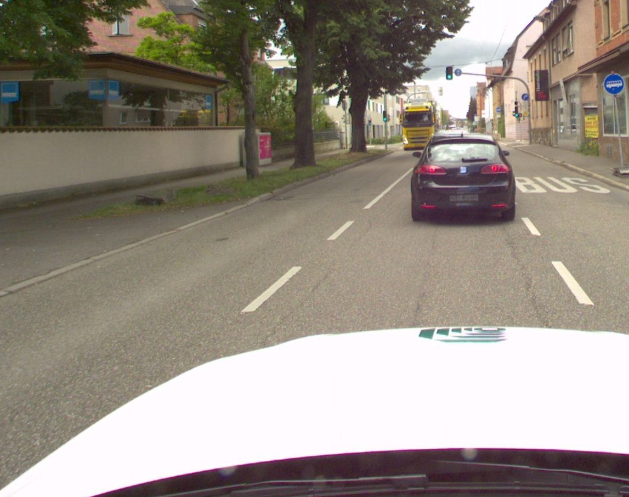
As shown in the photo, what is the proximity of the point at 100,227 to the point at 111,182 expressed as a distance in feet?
21.7

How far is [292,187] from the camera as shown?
16.2 m

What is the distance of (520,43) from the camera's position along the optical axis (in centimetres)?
5043

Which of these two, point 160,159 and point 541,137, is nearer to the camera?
point 160,159

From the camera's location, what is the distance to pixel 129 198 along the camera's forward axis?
49.0 feet

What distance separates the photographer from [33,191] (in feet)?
47.4

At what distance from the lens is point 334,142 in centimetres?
4222

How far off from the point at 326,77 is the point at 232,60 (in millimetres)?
14654

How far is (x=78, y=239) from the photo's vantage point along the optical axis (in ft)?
32.2

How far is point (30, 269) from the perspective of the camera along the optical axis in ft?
26.0

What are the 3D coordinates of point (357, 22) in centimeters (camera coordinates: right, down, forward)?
(197, -1080, 2509)

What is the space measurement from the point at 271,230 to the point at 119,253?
81.0 inches

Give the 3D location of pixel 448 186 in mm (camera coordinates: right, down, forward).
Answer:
(2039, -891, 8010)

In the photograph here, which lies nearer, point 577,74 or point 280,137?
point 577,74

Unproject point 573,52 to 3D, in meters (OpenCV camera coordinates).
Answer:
(12.92, -9.47, 23.67)

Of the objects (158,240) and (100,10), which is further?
(100,10)

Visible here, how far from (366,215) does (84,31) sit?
24.1ft

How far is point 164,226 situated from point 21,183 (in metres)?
5.29

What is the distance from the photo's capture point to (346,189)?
48.9 ft

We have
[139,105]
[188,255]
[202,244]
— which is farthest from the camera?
[139,105]

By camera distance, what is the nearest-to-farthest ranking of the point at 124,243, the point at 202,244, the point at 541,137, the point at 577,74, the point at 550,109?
the point at 202,244
the point at 124,243
the point at 577,74
the point at 550,109
the point at 541,137

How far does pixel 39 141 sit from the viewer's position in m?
14.4

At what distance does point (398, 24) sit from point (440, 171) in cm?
2642
